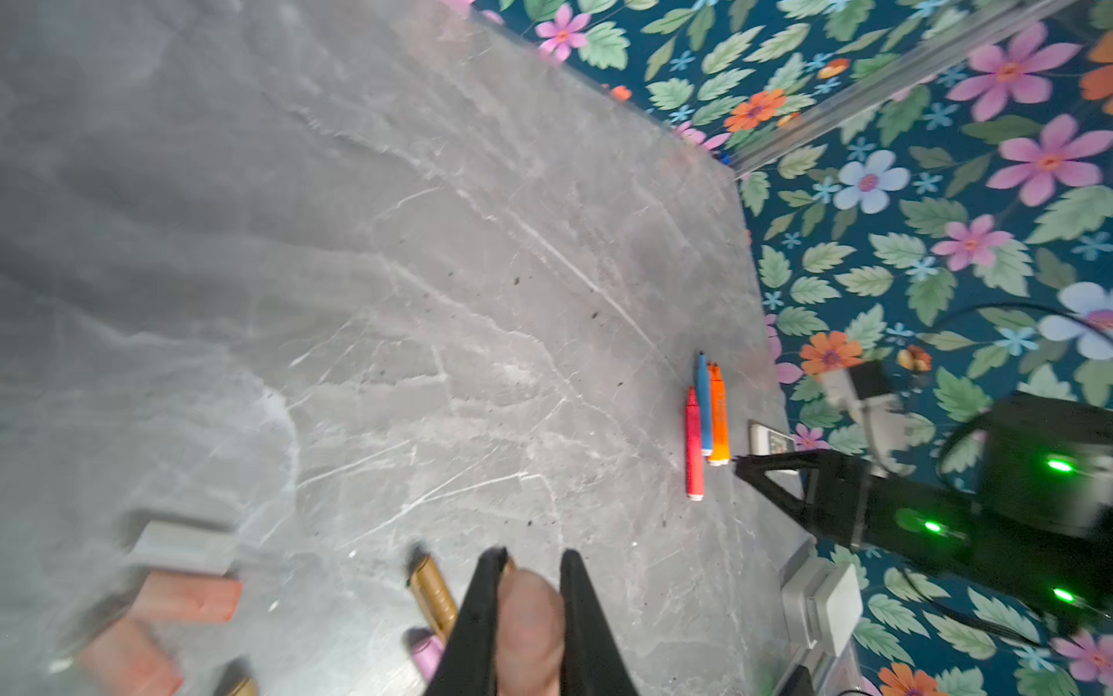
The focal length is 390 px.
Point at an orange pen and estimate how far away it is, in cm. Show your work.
Pixel: (720, 453)
Edge pixels: (719, 465), (720, 373)
Span in pixels = sqrt((720 - 719)^2 + (465 - 373)^2) = 92 px
True span: about 11.2 cm
Distance from the camera = focal length * true span / span in pixels = 390 * 11.2 / 92 = 47.5 cm
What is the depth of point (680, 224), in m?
0.54
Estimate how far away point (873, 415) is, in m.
0.32
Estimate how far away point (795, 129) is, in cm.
66.4
